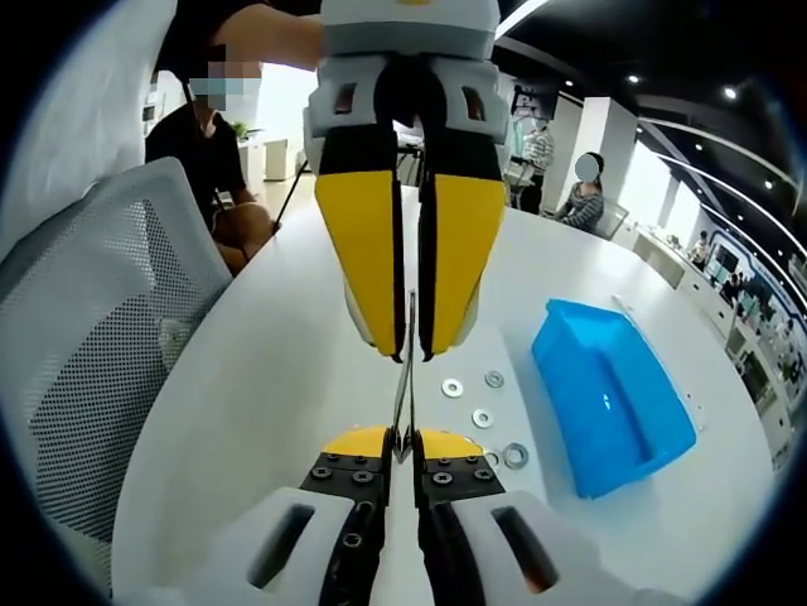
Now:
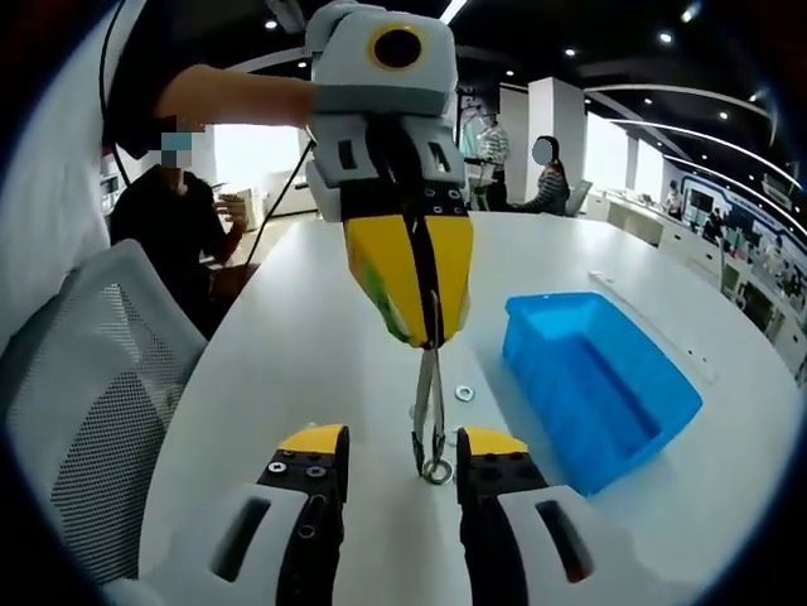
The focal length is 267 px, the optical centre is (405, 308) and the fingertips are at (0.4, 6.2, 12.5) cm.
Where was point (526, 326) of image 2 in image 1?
[562, 328]
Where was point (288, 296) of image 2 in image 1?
[315, 250]
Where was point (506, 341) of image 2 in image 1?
[537, 338]
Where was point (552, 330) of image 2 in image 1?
[585, 338]
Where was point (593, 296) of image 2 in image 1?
[620, 317]
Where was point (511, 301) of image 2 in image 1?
[552, 301]
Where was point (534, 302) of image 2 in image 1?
[571, 308]
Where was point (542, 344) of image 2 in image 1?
[572, 349]
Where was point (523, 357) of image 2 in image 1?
[550, 358]
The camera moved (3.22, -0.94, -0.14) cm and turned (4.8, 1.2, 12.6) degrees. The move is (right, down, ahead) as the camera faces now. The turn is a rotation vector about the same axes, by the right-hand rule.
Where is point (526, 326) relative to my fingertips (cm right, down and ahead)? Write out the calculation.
Same point in image 1: (562, 328)
Lens distortion: too large to triangulate
Estimated depth ~ 18.5 cm
Right of the camera ~ 9.1 cm
Down from the camera ~ 1.3 cm
From the fingertips = (right, down, depth) - fingertips = (9.1, 1.3, 18.5) - (0.4, 6.2, 12.5) = (8.7, -4.9, 6.0) cm
Between the fingers? no
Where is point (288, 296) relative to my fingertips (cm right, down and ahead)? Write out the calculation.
Same point in image 1: (315, 250)
Lens distortion: too large to triangulate
Estimated depth ~ 32.9 cm
Right of the camera ~ -15.5 cm
Down from the camera ~ -1.6 cm
From the fingertips = (right, down, depth) - fingertips = (-15.5, -1.6, 32.9) - (0.4, 6.2, 12.5) = (-15.9, -7.8, 20.4) cm
Between the fingers? no
